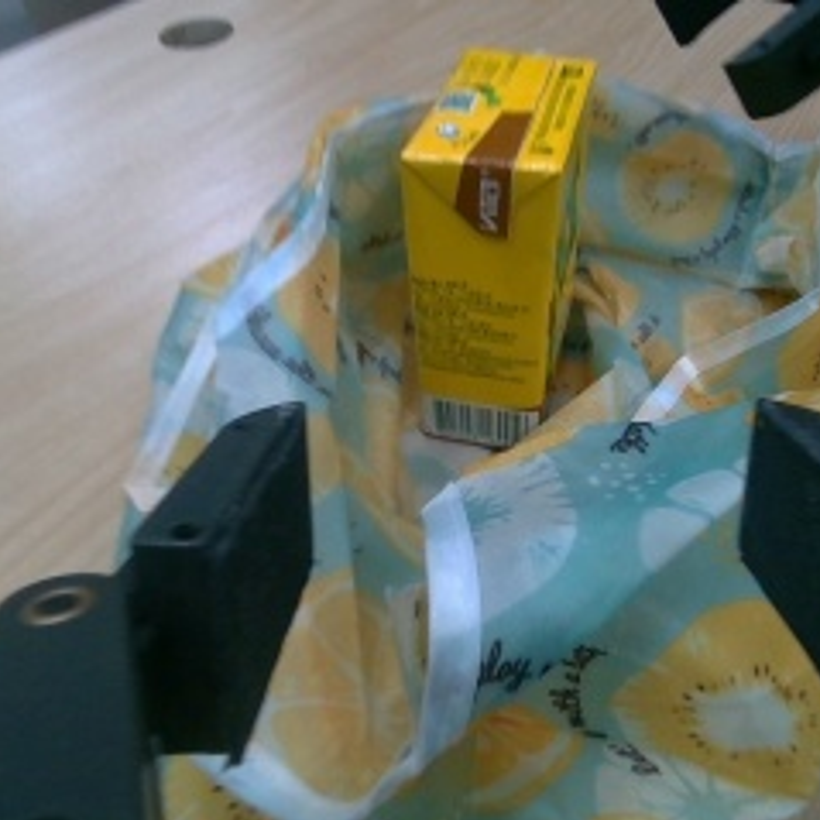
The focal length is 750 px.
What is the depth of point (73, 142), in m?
0.41
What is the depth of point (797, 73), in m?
0.21
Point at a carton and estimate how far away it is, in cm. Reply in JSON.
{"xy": [495, 241], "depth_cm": 19.1}
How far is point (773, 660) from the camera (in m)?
0.17
